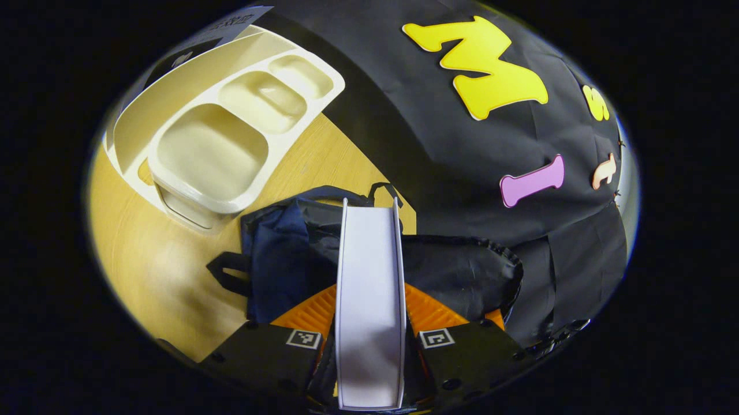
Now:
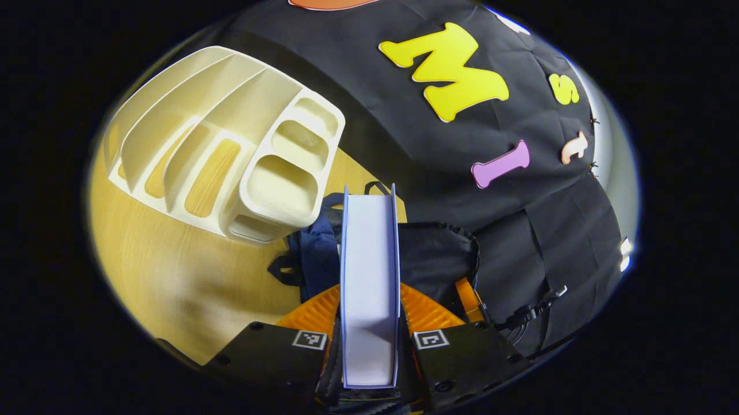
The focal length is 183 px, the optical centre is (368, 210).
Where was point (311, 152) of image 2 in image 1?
[281, 112]
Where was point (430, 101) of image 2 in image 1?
[461, 92]
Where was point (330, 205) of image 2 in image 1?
[315, 198]
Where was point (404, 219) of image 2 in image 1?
[414, 232]
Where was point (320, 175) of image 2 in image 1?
[276, 138]
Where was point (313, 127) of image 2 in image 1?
[296, 86]
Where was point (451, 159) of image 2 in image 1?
[479, 167]
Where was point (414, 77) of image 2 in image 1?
[442, 63]
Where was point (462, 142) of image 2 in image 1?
[493, 147]
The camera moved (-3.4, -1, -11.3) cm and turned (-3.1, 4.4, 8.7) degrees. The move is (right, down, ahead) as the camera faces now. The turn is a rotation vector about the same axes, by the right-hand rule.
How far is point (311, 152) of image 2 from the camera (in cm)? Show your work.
In image 1: (281, 112)
Lens distortion: too large to triangulate
Depth by eye ≈ 24.7 cm
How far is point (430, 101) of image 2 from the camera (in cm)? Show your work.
In image 1: (461, 92)
Lens distortion: too large to triangulate
Depth by eye ≈ 42.0 cm
